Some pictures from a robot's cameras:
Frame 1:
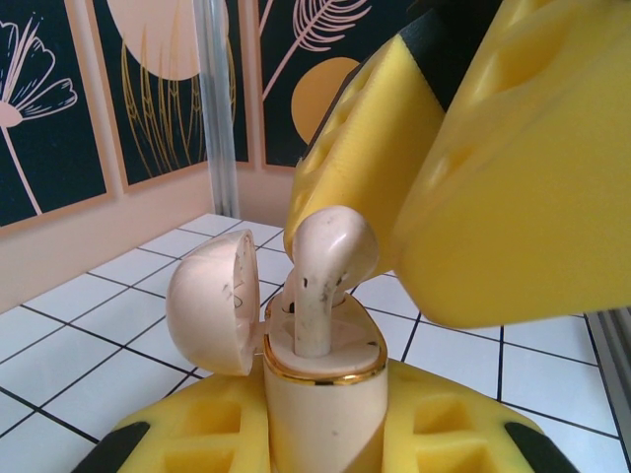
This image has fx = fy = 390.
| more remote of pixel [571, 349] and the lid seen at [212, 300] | pixel [571, 349] |
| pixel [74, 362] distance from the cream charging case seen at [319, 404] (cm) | 46.7 |
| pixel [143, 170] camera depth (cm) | 68.2 |
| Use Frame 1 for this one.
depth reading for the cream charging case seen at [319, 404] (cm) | 6.0 |
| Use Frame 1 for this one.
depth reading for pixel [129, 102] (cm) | 63.1 |
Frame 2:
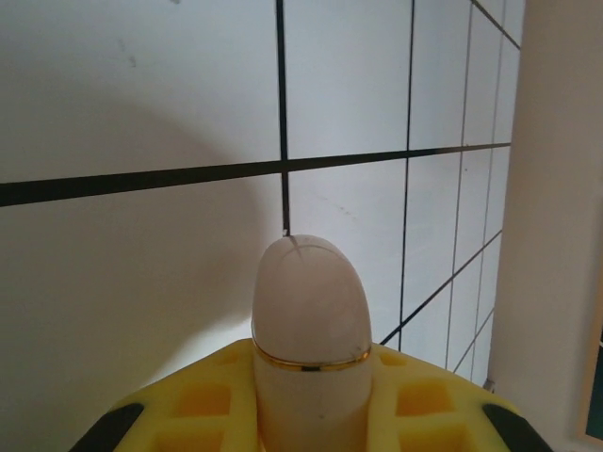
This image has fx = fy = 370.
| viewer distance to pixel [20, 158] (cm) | 6.6 |
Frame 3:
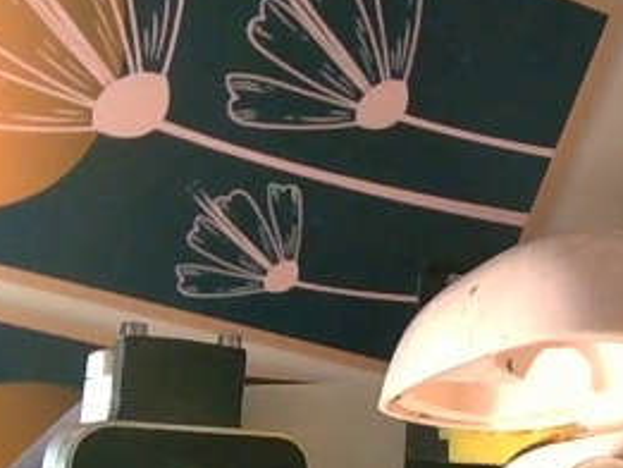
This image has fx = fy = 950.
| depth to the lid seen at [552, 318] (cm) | 8.0 |
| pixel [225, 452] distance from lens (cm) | 16.1 |
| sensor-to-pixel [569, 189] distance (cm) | 70.4 |
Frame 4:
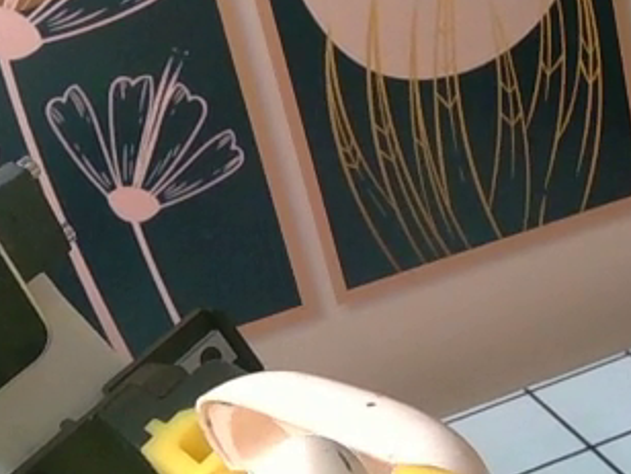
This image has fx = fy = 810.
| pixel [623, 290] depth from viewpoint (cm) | 80.4 |
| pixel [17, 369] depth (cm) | 16.3 |
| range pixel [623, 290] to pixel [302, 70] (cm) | 38.9 |
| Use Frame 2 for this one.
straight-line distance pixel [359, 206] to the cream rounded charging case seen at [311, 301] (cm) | 10.6 |
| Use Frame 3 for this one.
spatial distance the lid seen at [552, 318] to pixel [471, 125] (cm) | 62.3 |
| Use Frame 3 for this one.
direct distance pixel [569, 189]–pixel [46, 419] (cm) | 43.3 |
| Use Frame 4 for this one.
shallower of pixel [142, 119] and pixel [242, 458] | pixel [242, 458] |
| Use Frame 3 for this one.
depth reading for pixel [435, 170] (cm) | 69.9 |
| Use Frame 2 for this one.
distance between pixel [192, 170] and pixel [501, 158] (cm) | 38.7 |
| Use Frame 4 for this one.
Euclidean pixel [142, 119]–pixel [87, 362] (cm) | 50.2 |
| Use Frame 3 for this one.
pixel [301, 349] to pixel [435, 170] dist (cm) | 17.3 |
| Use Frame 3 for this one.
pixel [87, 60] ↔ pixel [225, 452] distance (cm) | 54.1 |
